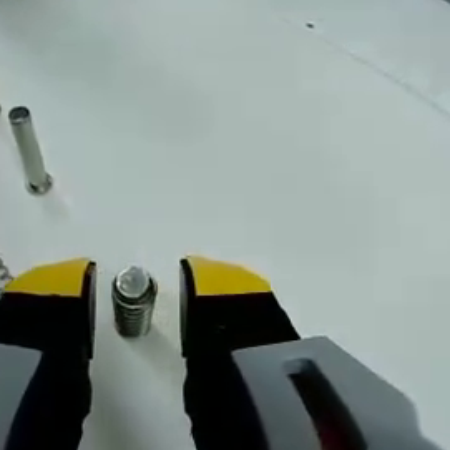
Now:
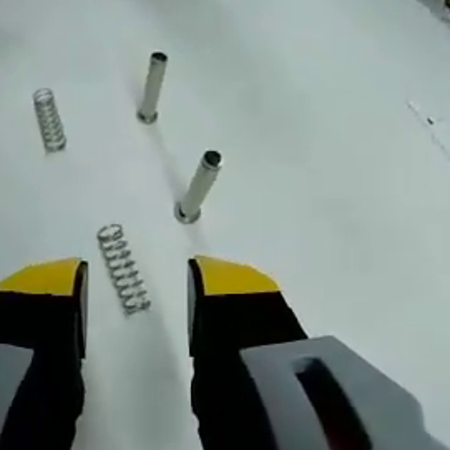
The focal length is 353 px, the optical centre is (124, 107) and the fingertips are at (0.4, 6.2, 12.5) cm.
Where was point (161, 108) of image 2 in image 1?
[7, 101]
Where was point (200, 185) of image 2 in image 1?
[28, 147]
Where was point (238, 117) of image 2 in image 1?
[107, 93]
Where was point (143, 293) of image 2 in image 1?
[5, 276]
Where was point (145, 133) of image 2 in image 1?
out of view
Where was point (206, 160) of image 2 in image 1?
[15, 116]
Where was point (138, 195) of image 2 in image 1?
out of view
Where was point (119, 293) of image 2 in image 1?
out of view
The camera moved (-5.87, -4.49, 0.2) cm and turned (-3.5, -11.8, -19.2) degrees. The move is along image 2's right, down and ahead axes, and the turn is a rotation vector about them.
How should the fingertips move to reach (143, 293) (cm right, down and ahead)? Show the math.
In image 1: (5, 276)
Lens distortion: too large to triangulate
Estimated depth ≈ 17.4 cm
Right of the camera ≈ 1.0 cm
Down from the camera ≈ 10.2 cm
From the fingertips = (right, down, depth) - fingertips = (1.0, 10.2, 17.4) - (0.4, 6.2, 12.5) = (0.6, 4.0, 4.9) cm
Would closing now pinch that exact spot? no
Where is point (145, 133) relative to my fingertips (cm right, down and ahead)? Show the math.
In image 1: out of view, so can't triangulate
Estimated depth ≈ 26.4 cm
Right of the camera = (x - centre x) · depth / focal length = (145 - 124) · 26.4 / 353 = 1.6 cm
Down from the camera = (y - centre y) · depth / focal length = (133 - 107) · 26.4 / 353 = 1.9 cm
From the fingertips = (right, down, depth) - fingertips = (1.6, 1.9, 26.4) - (0.4, 6.2, 12.5) = (1.2, -4.3, 13.9) cm
Would closing now pinch that exact spot? no
